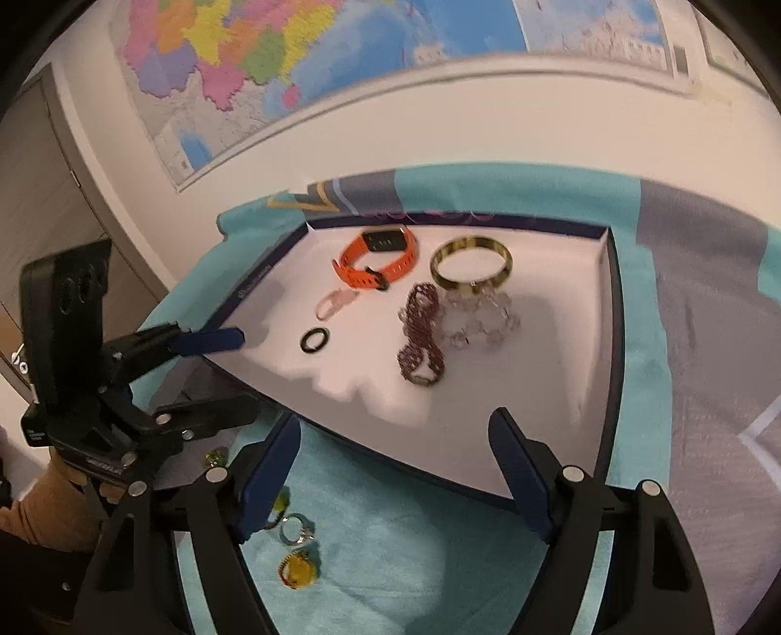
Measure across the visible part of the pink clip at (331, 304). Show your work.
Physical size ≈ 3.6 cm
Endpoints: (316, 315), (352, 289)
Size in pixels = √((352 − 316)² + (315 − 289)²) = 44 px
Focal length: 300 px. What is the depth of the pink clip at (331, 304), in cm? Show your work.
Depth = focal length × physical size ÷ size in pixels = 300 × 3.6 ÷ 44 = 24.5 cm
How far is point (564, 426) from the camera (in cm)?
12.4
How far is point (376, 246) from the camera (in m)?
0.261
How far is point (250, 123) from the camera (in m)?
0.321
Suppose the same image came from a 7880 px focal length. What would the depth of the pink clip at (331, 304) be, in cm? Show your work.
Depth = focal length × physical size ÷ size in pixels = 7880 × 3.6 ÷ 44 = 644.7 cm
